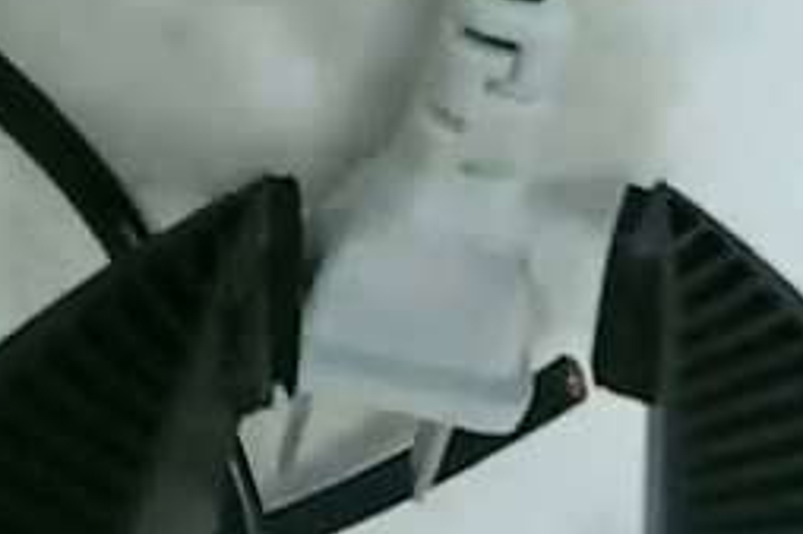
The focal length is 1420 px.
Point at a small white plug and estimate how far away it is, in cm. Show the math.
Position in the image: (422, 317)
Edges: (314, 222), (528, 243)
Apparent size = √((528 − 314)² + (243 − 222)²) = 215 px
Real size ≈ 1.9 cm
Distance from the camera = focal length × real size ÷ apparent size = 1420 × 1.9 ÷ 215 = 12.5 cm
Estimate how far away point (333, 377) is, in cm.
12.5
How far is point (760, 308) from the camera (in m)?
0.109
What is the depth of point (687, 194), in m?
0.127
